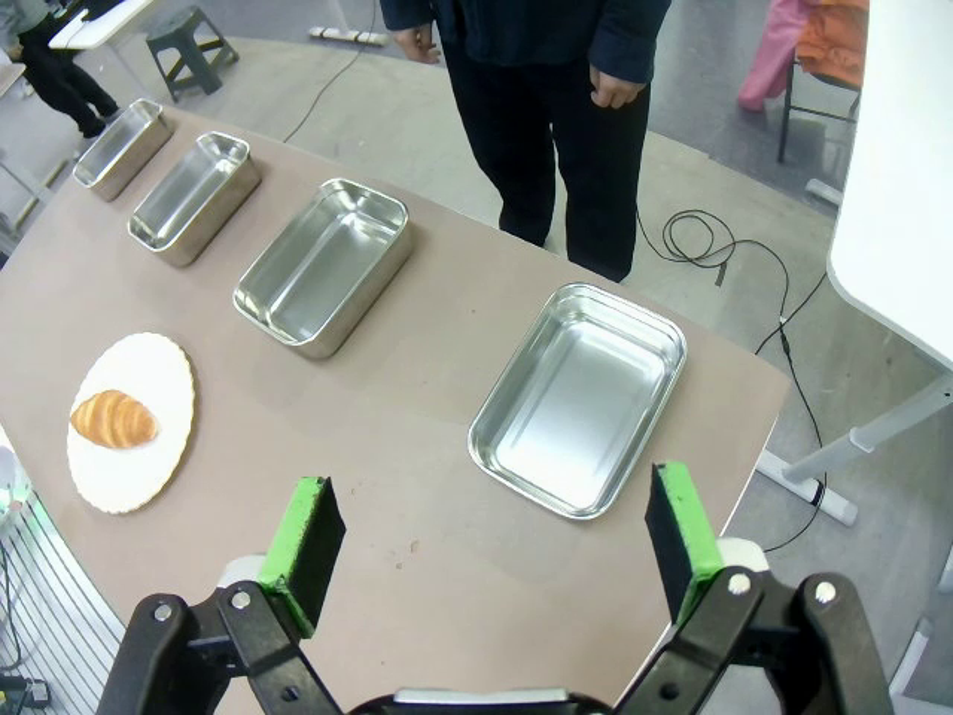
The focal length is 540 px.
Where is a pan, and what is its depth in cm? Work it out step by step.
Position in the image: (578, 399)
Opposite edges: (509, 361), (648, 436)
Span in the image = sqrt((648 - 509)**2 + (436 - 361)**2) = 158 px
Actual span ~ 13.5 cm
Distance = focal length * actual span / span in the image = 540 * 13.5 / 158 = 46.1 cm
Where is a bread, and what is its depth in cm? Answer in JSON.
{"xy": [115, 419], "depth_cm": 50.6}
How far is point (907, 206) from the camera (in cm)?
50.2
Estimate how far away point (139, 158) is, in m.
0.71
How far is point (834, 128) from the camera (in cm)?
159.9
